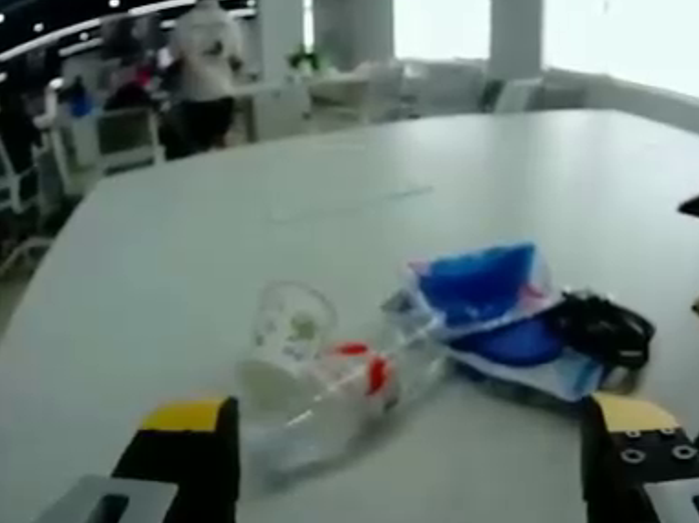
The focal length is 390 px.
pixel (341, 335) vs pixel (505, 108) nearer camera:
Pixel (341, 335)
pixel (659, 90)/pixel (346, 39) closer to camera:
Pixel (659, 90)
additional distance pixel (279, 405) beyond pixel (328, 518):
3.6 inches
depth reading for pixel (286, 412):
11.6 inches
Euclidean distance pixel (659, 90) to pixel (341, 335):
99.7 inches
real distance pixel (328, 518) to pixel (279, 405):
4.3 inches
